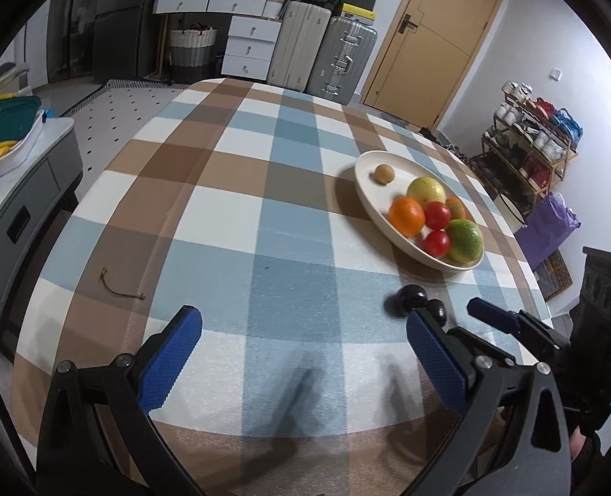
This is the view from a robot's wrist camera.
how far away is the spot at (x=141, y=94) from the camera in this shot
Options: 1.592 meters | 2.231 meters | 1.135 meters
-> 1.135 meters
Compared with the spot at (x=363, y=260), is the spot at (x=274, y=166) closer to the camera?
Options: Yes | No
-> No
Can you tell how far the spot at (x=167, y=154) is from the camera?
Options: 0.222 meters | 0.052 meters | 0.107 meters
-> 0.222 meters
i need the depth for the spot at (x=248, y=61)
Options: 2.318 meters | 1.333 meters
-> 1.333 meters
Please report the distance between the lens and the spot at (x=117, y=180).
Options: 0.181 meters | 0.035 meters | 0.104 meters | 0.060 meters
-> 0.181 meters
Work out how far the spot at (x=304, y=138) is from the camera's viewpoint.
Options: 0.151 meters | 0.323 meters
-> 0.323 meters
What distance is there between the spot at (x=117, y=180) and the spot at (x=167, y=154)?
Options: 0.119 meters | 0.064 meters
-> 0.064 meters
